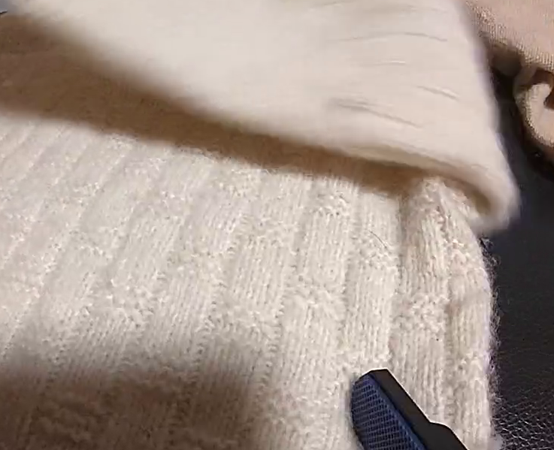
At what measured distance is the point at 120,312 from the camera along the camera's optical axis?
0.389ft

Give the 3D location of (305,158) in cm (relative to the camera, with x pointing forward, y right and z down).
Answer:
(16.2, 1.0, -2.3)

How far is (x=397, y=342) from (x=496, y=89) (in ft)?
0.595

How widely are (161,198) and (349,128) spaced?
2.66 inches

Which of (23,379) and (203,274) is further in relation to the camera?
(203,274)

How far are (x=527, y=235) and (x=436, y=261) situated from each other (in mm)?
62

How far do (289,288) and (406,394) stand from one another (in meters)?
0.045

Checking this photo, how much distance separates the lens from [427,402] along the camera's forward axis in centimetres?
10.4

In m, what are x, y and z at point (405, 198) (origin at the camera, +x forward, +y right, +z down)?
(0.148, 0.043, -0.009)

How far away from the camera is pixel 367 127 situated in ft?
0.502

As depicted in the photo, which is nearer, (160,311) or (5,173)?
(160,311)

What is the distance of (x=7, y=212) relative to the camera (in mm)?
145

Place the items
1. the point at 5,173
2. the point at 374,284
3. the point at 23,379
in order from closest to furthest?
the point at 23,379 → the point at 374,284 → the point at 5,173

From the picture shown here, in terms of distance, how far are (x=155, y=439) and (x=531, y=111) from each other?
214mm

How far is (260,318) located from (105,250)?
52 mm

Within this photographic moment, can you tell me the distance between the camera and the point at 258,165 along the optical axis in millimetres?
159

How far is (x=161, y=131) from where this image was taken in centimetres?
17.3

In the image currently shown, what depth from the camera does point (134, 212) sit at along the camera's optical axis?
0.470 feet

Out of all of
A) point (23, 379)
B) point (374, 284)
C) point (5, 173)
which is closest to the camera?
point (23, 379)

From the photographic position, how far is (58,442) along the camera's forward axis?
9.3cm

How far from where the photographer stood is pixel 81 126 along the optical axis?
0.586 feet

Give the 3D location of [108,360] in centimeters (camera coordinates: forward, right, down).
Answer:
(10.9, -4.2, 3.5)

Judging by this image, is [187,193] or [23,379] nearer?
[23,379]
